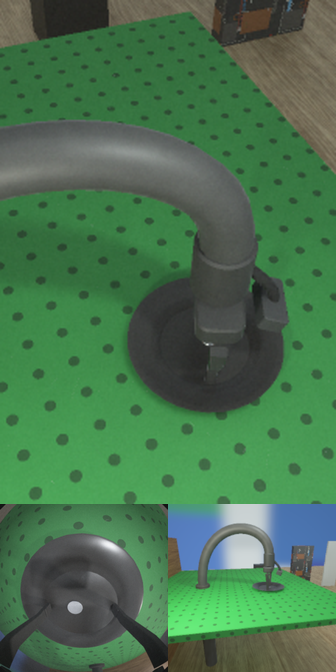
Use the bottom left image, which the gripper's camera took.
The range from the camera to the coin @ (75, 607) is 10.0 centimetres.
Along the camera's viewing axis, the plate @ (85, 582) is 9.1 centimetres out.
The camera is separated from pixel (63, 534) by 7.5 centimetres.
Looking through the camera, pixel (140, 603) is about 8.9 centimetres away.
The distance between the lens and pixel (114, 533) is 7.4 centimetres.
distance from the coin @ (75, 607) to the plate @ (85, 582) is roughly 3.9 centimetres
